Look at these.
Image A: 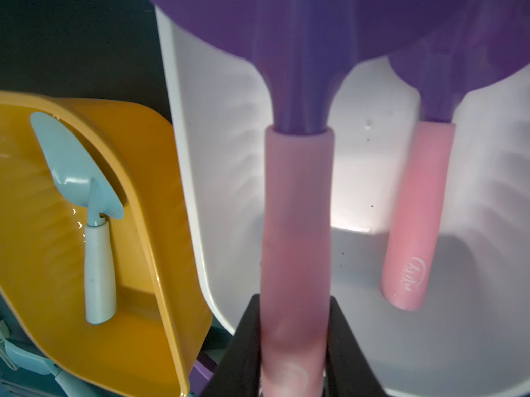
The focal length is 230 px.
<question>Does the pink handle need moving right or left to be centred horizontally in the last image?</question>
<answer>left</answer>
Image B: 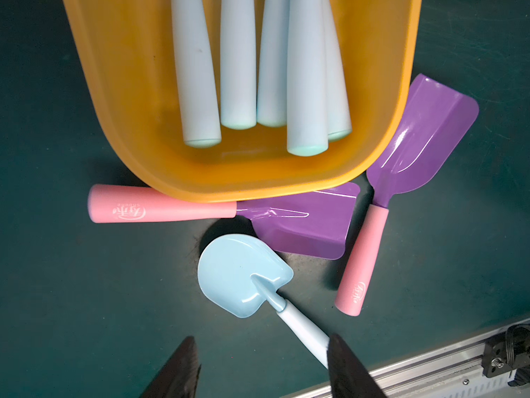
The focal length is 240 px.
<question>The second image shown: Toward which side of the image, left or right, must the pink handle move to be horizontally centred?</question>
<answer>left</answer>
